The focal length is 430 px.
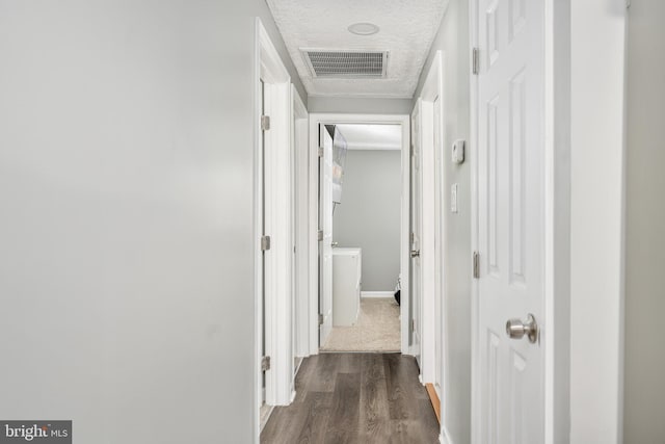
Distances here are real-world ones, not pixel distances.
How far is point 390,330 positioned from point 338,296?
2.25 ft

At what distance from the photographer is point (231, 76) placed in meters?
1.67

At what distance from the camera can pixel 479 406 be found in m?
1.61

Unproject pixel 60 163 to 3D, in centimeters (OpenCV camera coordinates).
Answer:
(-47, -10, 74)

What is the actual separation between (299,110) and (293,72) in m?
0.40

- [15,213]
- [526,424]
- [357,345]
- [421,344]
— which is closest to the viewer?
[15,213]

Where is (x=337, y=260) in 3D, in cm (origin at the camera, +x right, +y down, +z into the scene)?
(5, 44, 488)

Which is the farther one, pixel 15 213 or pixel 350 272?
pixel 350 272

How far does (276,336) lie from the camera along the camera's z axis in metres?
2.78

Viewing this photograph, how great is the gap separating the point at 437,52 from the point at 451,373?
175cm

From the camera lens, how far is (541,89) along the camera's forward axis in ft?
3.44

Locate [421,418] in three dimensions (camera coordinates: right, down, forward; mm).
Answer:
(542, 1199, 2617)

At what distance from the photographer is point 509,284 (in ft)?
4.24

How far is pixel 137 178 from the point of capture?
983 millimetres

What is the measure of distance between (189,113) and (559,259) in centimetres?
108

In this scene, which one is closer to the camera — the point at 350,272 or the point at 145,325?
the point at 145,325

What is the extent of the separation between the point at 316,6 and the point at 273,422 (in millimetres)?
2375

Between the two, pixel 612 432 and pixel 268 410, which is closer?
pixel 612 432

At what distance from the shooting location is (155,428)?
109 cm

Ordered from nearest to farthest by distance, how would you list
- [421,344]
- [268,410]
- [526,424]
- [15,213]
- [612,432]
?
[15,213] < [612,432] < [526,424] < [268,410] < [421,344]

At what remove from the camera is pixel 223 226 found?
1.59 meters

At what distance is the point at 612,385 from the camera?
2.98 ft

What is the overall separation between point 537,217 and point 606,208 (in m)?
0.18
